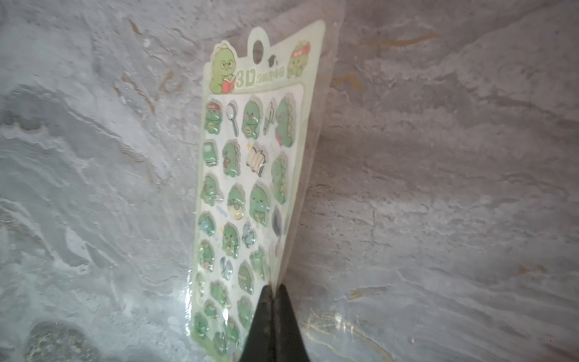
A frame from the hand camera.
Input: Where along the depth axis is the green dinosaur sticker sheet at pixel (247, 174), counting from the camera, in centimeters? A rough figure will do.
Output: 13
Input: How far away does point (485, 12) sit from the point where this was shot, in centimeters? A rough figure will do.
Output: 10
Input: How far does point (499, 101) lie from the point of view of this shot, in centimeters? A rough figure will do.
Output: 11
